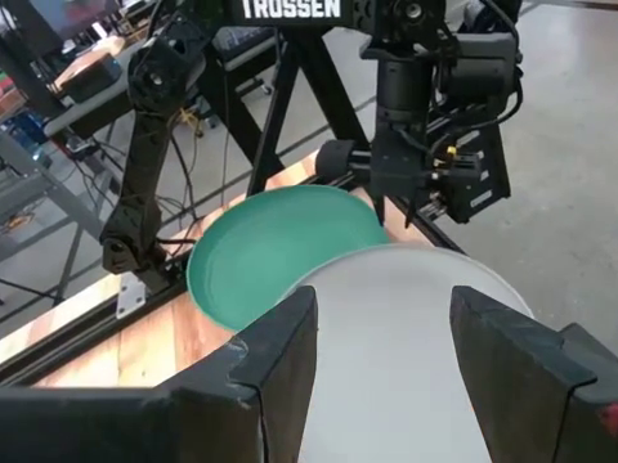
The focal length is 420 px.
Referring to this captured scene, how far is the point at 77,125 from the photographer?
1.02m

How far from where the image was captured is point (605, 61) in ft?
6.14

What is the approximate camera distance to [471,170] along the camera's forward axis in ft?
1.47

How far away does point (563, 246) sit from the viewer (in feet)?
4.19

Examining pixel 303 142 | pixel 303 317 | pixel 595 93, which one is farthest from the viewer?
pixel 303 142

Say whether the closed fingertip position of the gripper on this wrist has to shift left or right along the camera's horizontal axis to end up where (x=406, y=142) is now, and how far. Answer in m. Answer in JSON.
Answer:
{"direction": "right", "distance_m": 0.078}

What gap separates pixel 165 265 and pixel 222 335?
168 mm

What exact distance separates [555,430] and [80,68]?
1178 millimetres

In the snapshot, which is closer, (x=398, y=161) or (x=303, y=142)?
(x=398, y=161)

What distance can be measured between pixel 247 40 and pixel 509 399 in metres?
1.09

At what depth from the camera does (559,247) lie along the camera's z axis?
128.0cm

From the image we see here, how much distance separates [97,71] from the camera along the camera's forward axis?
1015 millimetres

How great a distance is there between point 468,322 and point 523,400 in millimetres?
24

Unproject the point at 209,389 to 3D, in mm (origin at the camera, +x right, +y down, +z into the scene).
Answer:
(-14, 22, 59)

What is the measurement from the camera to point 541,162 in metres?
1.59

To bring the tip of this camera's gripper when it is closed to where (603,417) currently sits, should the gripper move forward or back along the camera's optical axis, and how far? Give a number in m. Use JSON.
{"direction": "back", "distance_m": 0.059}

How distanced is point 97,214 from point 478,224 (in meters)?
1.94

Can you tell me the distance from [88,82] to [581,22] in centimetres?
253.4

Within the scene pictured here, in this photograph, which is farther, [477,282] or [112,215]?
[112,215]

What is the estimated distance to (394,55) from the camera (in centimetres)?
38.7

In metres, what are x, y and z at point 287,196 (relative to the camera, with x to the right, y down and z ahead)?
(-0.028, -0.050, 0.596)

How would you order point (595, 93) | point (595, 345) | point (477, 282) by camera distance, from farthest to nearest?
1. point (595, 93)
2. point (477, 282)
3. point (595, 345)

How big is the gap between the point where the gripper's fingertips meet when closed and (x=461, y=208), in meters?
0.66

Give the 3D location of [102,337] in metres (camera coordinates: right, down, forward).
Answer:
(-0.316, 0.164, 0.673)

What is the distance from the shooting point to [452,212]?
28.28 inches

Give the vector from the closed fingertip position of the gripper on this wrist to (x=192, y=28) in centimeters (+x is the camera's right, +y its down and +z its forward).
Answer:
(-12.8, -20.8, 29.0)

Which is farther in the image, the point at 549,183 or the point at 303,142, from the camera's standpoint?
the point at 303,142
